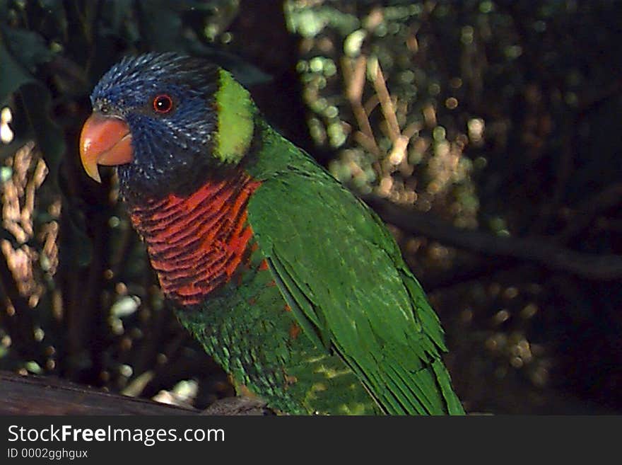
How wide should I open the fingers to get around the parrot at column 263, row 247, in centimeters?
The parrot at column 263, row 247 is roughly 7.1 centimeters across.
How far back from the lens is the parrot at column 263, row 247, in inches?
The parrot at column 263, row 247 sits 17.2 inches from the camera.
